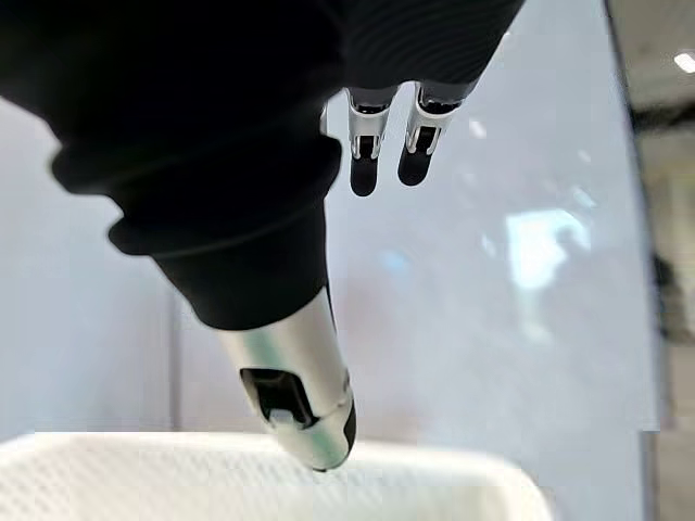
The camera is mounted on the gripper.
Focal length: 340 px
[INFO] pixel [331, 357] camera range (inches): 3.6
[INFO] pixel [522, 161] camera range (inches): 18.3
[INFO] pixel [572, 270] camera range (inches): 17.7
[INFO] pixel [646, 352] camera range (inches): 16.8
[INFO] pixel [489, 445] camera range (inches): 18.0
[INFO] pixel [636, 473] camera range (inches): 16.5
